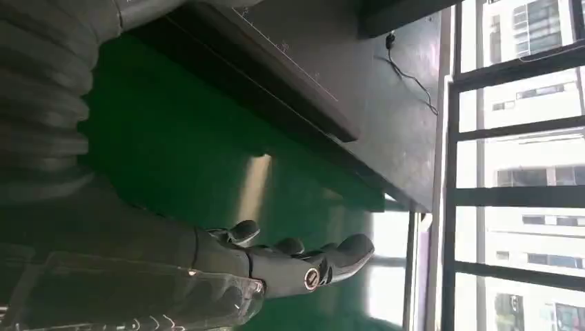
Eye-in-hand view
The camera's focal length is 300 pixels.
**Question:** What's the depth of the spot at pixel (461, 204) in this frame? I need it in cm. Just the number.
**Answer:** 250.4

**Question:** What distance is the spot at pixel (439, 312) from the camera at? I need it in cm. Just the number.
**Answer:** 233.9

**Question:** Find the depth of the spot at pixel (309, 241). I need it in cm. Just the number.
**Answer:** 43.7

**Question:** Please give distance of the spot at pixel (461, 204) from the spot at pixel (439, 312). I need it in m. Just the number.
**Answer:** 0.892

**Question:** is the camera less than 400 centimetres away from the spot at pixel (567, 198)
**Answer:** Yes

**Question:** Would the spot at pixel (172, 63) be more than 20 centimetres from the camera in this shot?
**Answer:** Yes

